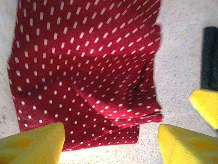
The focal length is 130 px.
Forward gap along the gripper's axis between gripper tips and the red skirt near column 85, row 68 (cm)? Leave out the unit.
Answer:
10.1
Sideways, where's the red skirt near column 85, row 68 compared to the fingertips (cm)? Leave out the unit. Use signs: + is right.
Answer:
-3.5
